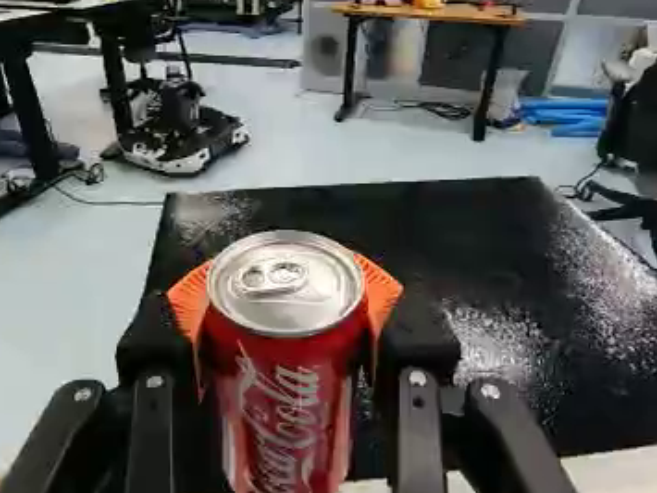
Find the distance between the spot at (574, 106) and the camera. Answer in m. Return JSON.
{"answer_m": 2.95}
Now determine: the red can at pixel (284, 421) or the spot at (554, 301), which is farther from the camera? Return JSON.
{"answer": "spot at (554, 301)"}
Measure the straight-line distance from the red can at pixel (284, 421) to the spot at (574, 106). Answer in m. Return JSON.
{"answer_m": 3.35}
what is distance of the spot at (339, 167) to the camera
Answer in m. Return JSON.
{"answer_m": 2.35}
Of the spot at (644, 303) and the spot at (472, 80), which sits deeper in the scene? Return JSON.
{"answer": "spot at (472, 80)"}
